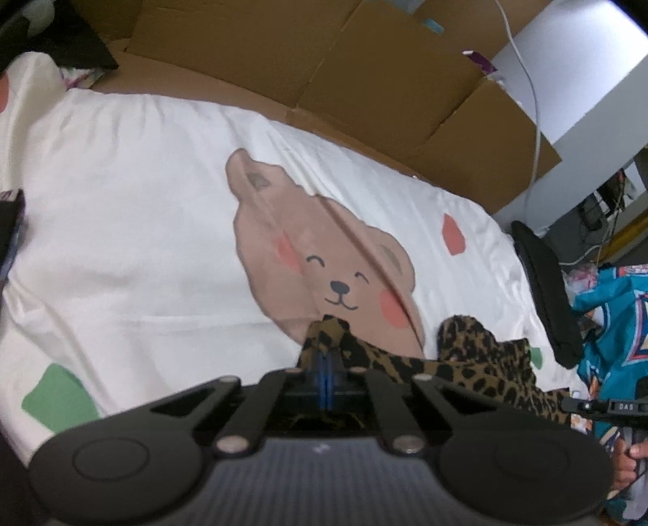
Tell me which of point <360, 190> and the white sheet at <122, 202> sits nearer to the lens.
The white sheet at <122, 202>

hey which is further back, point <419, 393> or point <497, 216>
Point <497, 216>

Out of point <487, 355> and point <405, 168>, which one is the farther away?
Point <405, 168>

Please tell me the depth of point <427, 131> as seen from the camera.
415 millimetres

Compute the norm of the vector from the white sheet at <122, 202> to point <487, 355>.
318 millimetres

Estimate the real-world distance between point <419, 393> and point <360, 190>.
274 millimetres

